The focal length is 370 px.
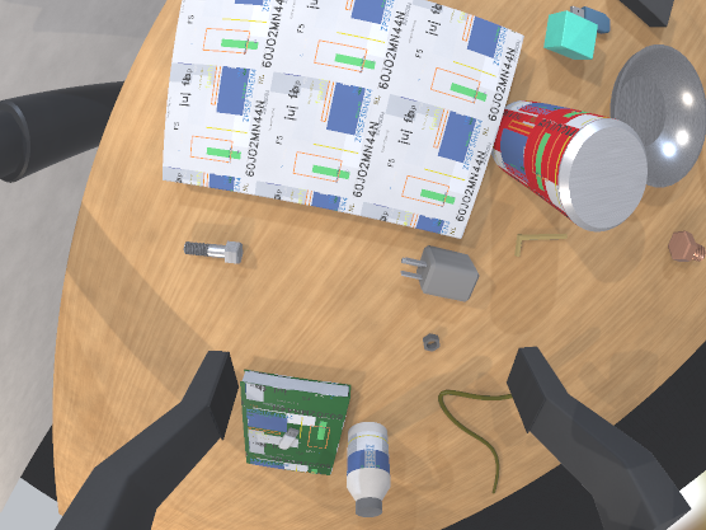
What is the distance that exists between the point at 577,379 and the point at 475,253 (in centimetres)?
25.4

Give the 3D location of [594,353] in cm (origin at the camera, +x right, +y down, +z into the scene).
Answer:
(30.3, 10.9, 38.2)

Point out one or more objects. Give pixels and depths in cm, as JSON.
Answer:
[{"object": "can", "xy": [573, 162], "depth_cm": 16.0}, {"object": "nut", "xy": [431, 346], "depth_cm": 36.5}, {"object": "hex key", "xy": [535, 238], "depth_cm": 30.6}, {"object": "bolt", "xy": [216, 251], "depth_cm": 30.5}, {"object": "plug", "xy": [443, 273], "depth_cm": 28.6}, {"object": "block", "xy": [570, 36], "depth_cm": 20.2}]

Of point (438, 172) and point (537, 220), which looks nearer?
point (438, 172)

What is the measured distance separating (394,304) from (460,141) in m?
0.16

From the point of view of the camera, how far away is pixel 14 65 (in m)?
0.26

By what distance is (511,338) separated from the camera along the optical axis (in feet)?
1.20

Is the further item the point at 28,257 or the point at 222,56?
the point at 28,257

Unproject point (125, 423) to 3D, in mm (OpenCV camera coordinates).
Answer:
(-357, 247, 461)

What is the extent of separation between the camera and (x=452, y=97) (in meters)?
0.24

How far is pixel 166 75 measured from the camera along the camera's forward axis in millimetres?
246

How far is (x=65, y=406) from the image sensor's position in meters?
0.46

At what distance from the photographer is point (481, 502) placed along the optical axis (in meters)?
0.56

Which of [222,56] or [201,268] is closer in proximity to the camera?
[222,56]

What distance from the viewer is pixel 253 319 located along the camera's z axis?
1.170 ft

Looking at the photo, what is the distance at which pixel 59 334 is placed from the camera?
37.9cm

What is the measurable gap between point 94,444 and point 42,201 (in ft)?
1.50

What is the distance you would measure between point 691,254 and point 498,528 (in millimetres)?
2646
